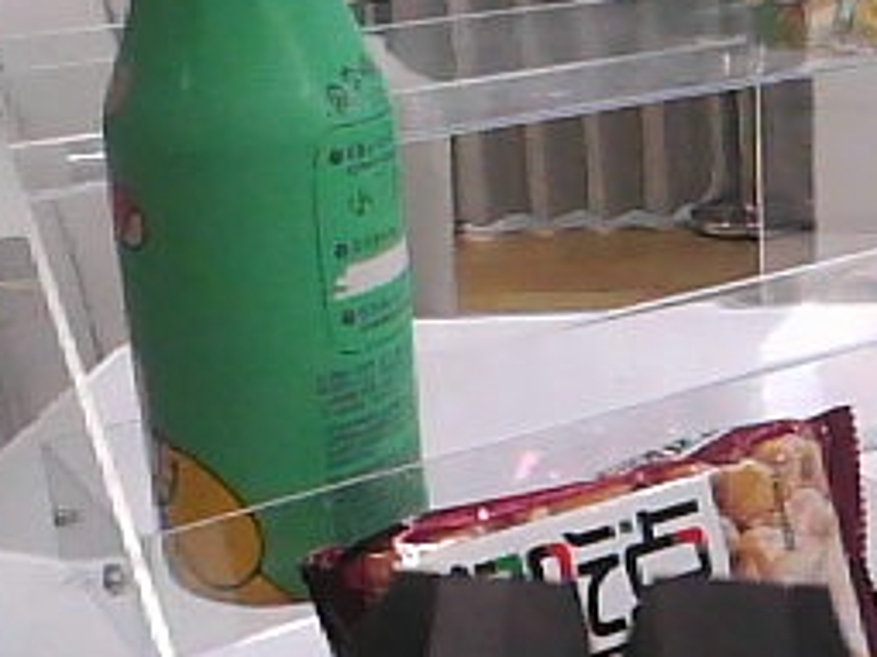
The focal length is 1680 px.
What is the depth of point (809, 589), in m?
0.112
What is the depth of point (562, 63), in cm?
49.1
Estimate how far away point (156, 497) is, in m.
0.398
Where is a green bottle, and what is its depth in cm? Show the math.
Location: (252, 153)
Opposite edges: (106, 151), (393, 117)
Size in pixels = sqrt((393 - 106)^2 + (151 - 117)^2) = 289 px
True size: about 6.3 cm
Distance from the camera = focal length * true size / size in pixels = 1680 * 6.3 / 289 = 36.6 cm
